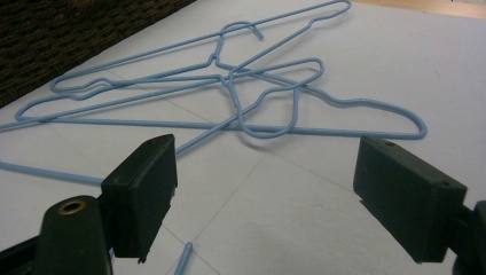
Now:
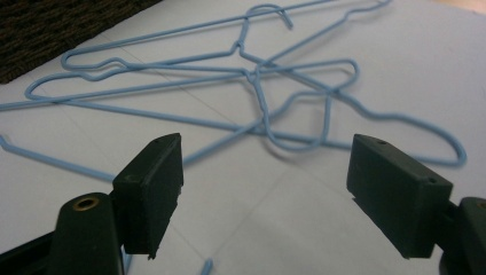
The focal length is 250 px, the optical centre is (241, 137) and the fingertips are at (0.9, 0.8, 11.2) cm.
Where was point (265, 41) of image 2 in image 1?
[238, 52]
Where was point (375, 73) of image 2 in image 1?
[339, 68]
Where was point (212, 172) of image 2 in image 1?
[191, 166]
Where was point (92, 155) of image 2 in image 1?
[78, 163]
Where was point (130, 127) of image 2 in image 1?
[114, 136]
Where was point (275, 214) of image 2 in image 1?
[252, 197]
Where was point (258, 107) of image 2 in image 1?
[232, 106]
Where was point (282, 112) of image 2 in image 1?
[254, 108]
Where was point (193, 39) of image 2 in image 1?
[172, 56]
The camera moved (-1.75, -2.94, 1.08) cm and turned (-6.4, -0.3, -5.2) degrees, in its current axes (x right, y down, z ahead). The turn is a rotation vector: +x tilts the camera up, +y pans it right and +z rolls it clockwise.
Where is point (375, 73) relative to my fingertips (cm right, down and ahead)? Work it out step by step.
Match in image 1: (339, 68)
Lens distortion: small
Corrected for the turn = (339, 68) rotated by (6.4, 0.3, 5.2) degrees = (351, 46)
Parallax in y = 46 − 73 = -27 px
Pixels from centre = 46 − 137 = -91 px
Depth = (focal length × move down − pixels from centre × move ahead) / parallax = (250 × (-2.94) − (-91) × 1.08) / (-27) = (-735 − (-98.28)) / (-27) = -636.72 / (-27) = 23.6 cm
Right of the camera = (x − centre x) × depth / focal length = (375 − 241) × 23.6 / 250 = 12.6 cm
Down from the camera = (y − centre y) × depth / focal length = (73 − 137) × 23.6 / 250 = -6.0 cm
From the fingertips = (right, down, depth) − fingertips = (12.6, -6.0, 23.6) − (0.9, 0.8, 11.2) = (11.7, -6.8, 12.4) cm
Between the fingers? no
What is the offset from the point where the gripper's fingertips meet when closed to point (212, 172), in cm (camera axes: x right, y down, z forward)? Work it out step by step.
Match in image 1: (191, 166)
Lens distortion: small
Corrected for the turn = (191, 166) rotated by (6.4, 0.3, 5.2) degrees = (191, 133)
Parallax in y = 133 − 172 = -39 px
Pixels from centre = 133 − 137 = -4 px
Depth = (focal length × move down − pixels from centre × move ahead) / parallax = (250 × (-2.94) − (-4) × 1.08) / (-39) = (-735 − (-4.32)) / (-39) = -730.68 / (-39) = 18.7 cm
Right of the camera = (x − centre x) × depth / focal length = (212 − 241) × 18.7 / 250 = -2.2 cm
Down from the camera = (y − centre y) × depth / focal length = (172 − 137) × 18.7 / 250 = 2.6 cm
From the fingertips = (right, down, depth) − fingertips = (-2.2, 2.6, 18.7) − (0.9, 0.8, 11.2) = (-3.1, 1.8, 7.5) cm
Between the fingers? no
